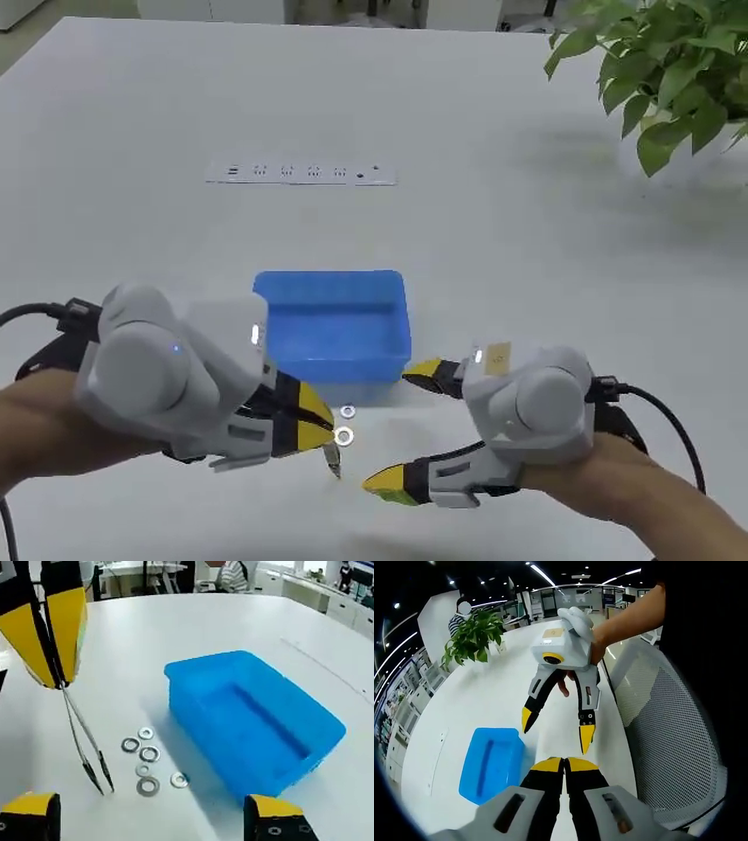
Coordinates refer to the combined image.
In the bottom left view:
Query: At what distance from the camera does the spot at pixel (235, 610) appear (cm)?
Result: Roughly 65.0 cm.
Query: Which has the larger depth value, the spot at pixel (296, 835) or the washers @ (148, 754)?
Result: The washers @ (148, 754).
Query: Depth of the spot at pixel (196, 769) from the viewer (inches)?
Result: Roughly 7.8 in.
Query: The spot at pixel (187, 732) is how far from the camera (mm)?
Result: Roughly 232 mm.
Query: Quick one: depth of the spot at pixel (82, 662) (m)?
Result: Roughly 0.328 m.
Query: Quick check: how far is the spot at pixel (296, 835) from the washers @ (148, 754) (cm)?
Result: Roughly 14.8 cm.
